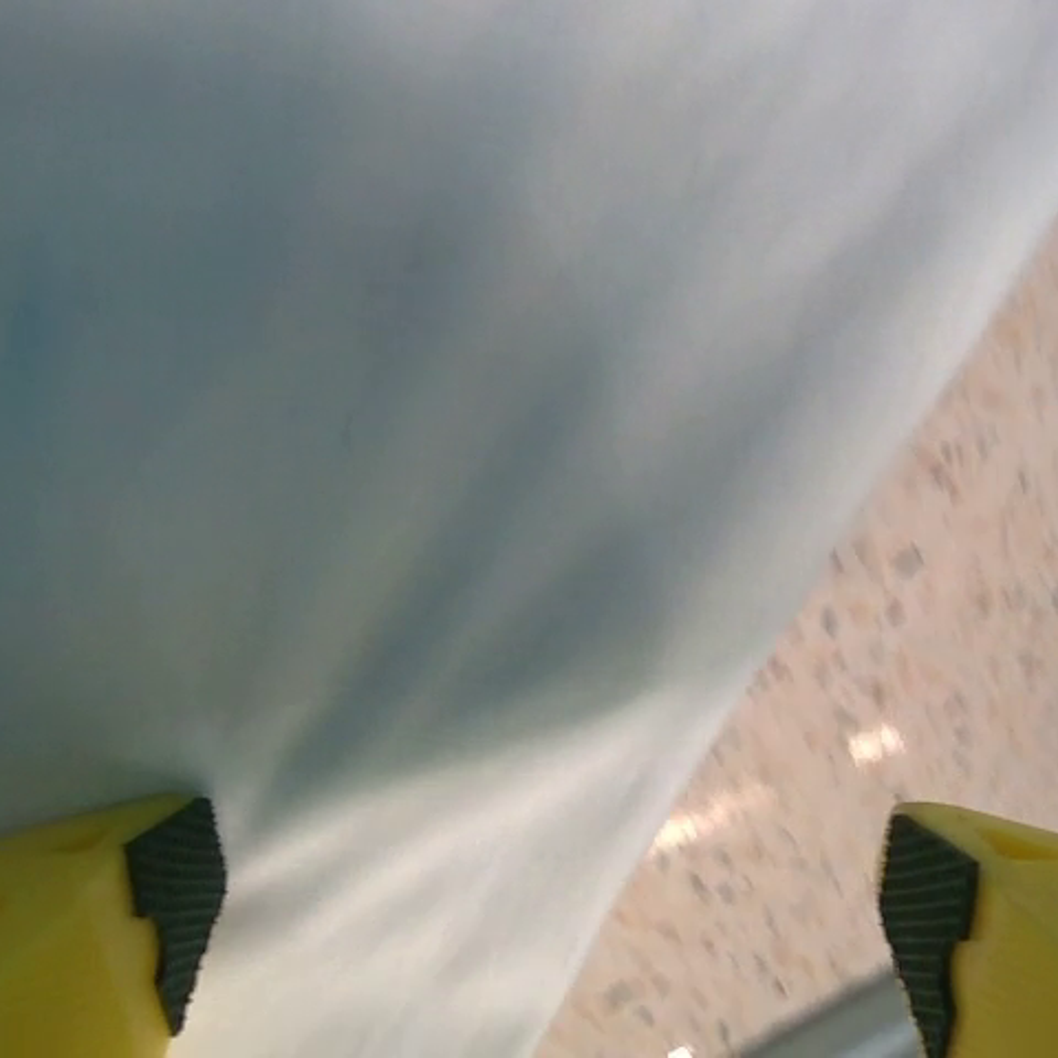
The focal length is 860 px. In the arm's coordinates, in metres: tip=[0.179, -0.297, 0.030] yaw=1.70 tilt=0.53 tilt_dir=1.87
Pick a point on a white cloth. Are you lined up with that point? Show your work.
White cloth: at (364, 406)
Spot straight below the gripper: (466, 750)
Error right in the image ≈ -0.009 m
Error up in the image ≈ 0.046 m
Image right, in the arm's axes = (cos(yaw), sin(yaw)) = (cos(1.70), sin(1.70)) = (-0.129, 0.992)
Image up, in the arm's axes = (-sin(yaw), cos(yaw)) = (-0.992, -0.129)
Move = error right * image right + error up * image up = -0.009 * (-0.129, 0.992) + 0.046 * (-0.992, -0.129) = (-0.044, -0.015) m
New position = tip + move = (0.179, -0.297) + (-0.044, -0.015) = (0.135, -0.312) m
Distance to move = sqrt((-0.044)^2 + (-0.015)^2) = 0.046 m
Lined up (within 0.02 m)? 0.046 >= 0.02, so no
